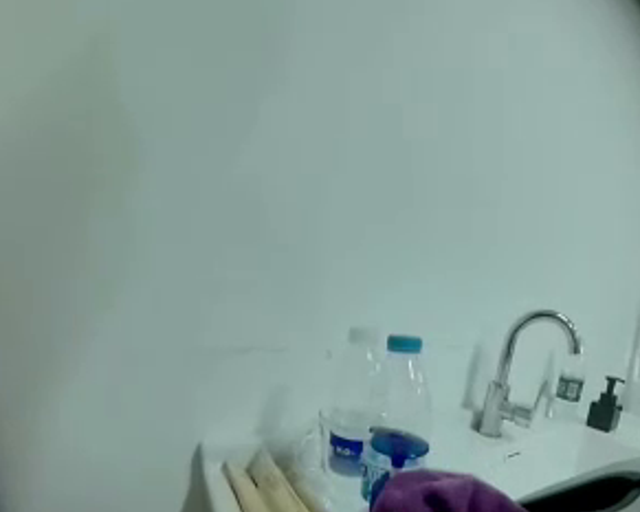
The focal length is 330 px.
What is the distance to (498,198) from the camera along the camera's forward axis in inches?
24.63

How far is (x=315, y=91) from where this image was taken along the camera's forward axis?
49.1cm

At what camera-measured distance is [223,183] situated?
1.441ft

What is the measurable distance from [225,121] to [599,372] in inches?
48.91

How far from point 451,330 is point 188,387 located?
445mm

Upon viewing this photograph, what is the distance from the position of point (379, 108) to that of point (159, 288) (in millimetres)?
408

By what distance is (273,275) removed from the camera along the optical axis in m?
0.45

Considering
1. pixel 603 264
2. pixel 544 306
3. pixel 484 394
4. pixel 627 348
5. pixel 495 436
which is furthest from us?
pixel 627 348

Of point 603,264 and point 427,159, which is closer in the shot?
point 427,159

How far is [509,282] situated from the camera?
63.0cm

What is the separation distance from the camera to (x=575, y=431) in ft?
1.83

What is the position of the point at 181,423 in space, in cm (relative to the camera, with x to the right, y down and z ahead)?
(-18.7, 20.1, 38.9)

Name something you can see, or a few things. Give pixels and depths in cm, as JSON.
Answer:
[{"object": "cloth", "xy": [449, 493], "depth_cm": 13.4}]

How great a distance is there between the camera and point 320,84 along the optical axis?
49.4cm

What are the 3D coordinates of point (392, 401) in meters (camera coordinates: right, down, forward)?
(0.065, 0.134, 0.283)

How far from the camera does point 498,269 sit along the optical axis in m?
0.62

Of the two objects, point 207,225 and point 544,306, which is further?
point 544,306

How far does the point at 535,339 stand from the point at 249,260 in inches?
26.19
